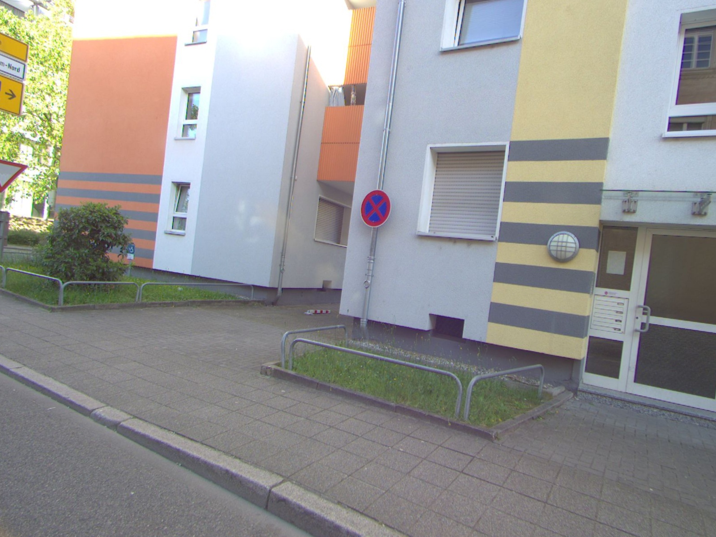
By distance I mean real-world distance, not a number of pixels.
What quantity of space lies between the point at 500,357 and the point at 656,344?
6.43 ft

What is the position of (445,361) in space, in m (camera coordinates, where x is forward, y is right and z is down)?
(6.59, 1.32, 1.35)

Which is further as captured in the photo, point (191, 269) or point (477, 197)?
point (191, 269)

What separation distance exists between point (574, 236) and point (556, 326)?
1158mm

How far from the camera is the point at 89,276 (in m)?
9.53

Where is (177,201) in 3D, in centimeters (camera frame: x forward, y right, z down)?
(1410, -560, -200)

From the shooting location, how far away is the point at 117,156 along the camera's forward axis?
15136 millimetres

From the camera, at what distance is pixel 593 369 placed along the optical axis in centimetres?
587

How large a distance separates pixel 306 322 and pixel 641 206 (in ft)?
22.8

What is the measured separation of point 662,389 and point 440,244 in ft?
11.3

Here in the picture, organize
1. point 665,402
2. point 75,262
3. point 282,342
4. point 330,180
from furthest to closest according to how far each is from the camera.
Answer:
point 330,180 > point 75,262 > point 282,342 > point 665,402

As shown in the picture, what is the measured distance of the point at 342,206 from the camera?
15.3 metres

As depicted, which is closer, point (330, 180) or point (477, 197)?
point (477, 197)

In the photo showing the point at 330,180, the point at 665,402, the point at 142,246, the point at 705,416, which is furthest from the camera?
the point at 142,246

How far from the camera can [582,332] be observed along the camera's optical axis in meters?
5.54

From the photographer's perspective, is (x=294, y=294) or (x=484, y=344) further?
(x=294, y=294)

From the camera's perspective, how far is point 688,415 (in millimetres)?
4970

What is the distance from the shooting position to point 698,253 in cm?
657

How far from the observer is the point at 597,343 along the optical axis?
585 centimetres

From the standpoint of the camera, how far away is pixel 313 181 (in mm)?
13239

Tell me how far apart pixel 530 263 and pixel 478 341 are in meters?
1.29

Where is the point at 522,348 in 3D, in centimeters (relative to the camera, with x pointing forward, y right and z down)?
(593, 226, 106)

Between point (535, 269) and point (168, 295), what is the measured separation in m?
8.06
